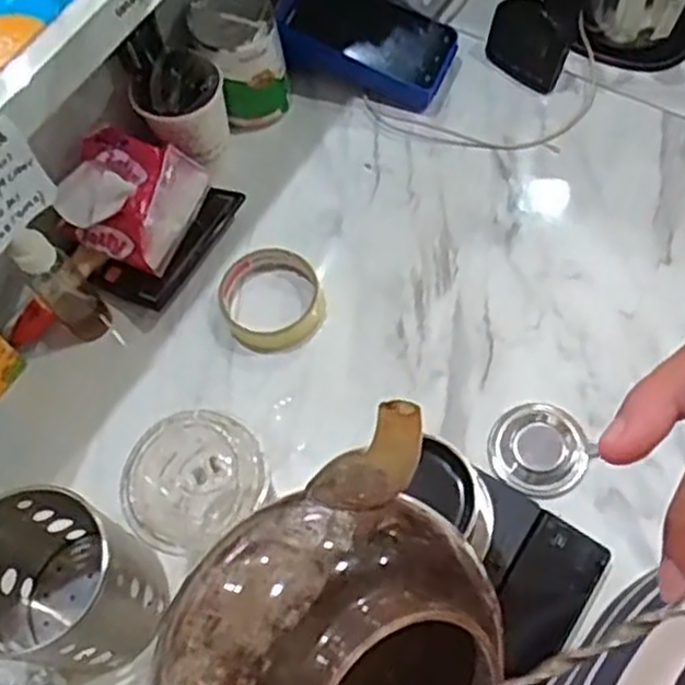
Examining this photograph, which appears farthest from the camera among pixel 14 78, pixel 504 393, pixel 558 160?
pixel 558 160

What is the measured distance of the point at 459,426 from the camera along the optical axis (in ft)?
2.067

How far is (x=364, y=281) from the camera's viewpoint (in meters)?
0.689

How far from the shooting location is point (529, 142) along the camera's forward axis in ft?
2.406

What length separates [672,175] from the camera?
705 mm

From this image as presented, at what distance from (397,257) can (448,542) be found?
471 millimetres

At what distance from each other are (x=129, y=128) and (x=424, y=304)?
0.289 metres

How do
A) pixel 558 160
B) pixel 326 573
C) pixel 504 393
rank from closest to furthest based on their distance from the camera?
pixel 326 573, pixel 504 393, pixel 558 160

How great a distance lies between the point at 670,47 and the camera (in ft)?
2.423

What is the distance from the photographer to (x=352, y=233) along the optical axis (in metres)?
0.715

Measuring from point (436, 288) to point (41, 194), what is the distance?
316mm

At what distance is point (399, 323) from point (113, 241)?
242 millimetres

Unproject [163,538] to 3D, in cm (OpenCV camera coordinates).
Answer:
(-10.7, 11.8, 49.0)

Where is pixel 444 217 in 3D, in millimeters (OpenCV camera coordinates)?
(90, -109, 708)

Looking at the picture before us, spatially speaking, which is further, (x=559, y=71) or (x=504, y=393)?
(x=559, y=71)

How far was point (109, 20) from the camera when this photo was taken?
0.515 meters

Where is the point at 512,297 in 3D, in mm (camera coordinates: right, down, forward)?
(142, -37, 667)

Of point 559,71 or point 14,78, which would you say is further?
point 559,71

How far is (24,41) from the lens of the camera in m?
0.494

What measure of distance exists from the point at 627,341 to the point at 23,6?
0.485m

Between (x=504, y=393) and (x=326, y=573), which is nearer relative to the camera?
(x=326, y=573)

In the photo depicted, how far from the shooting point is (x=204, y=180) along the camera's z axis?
68.2 centimetres

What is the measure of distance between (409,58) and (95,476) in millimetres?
456
